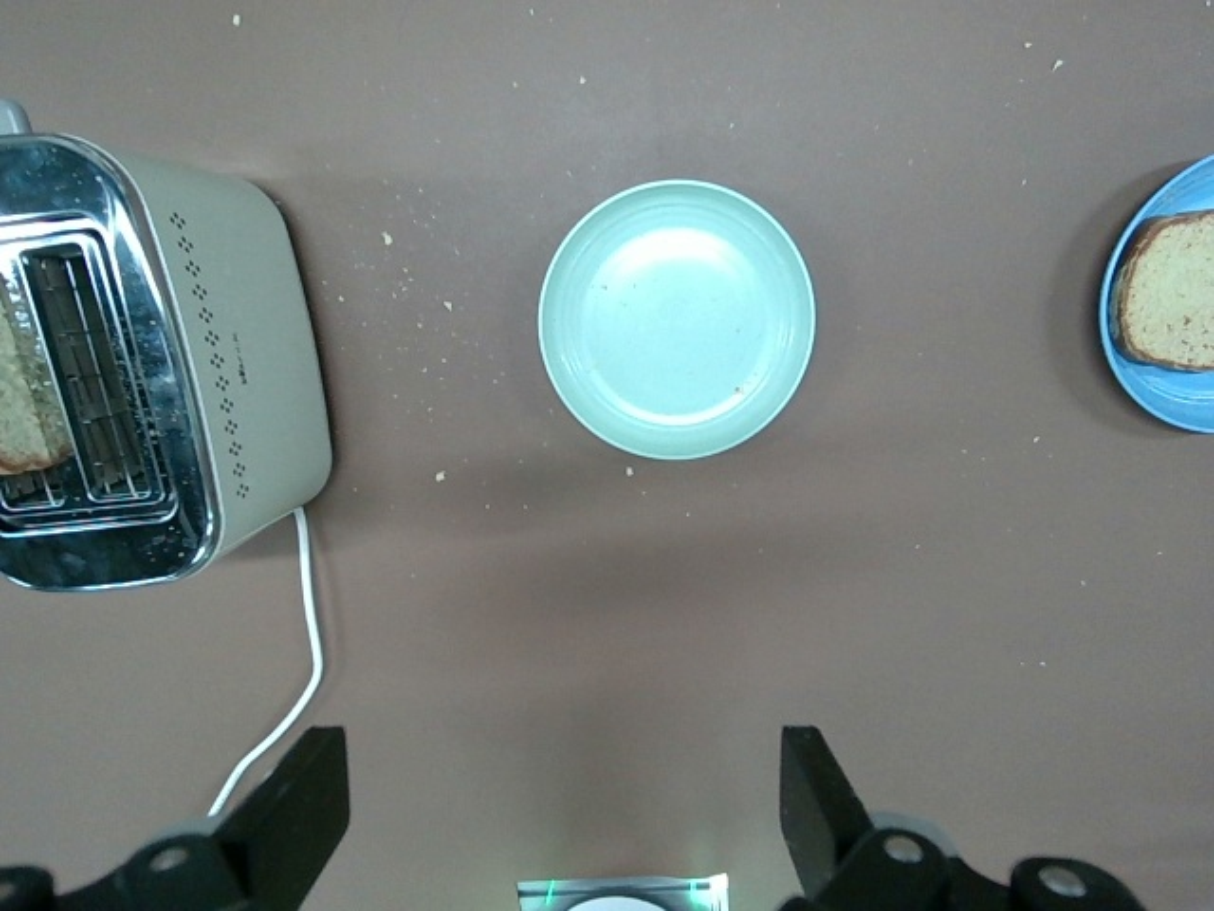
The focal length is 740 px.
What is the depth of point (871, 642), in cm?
60.7
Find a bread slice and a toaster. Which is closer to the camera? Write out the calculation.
Bread slice: pixel (1165, 279), depth ≈ 50.2 cm
Toaster: pixel (154, 302), depth ≈ 38.5 cm
Comparison: 38.5 < 50.2
Closer: toaster
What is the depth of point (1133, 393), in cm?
52.3
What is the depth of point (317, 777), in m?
0.136
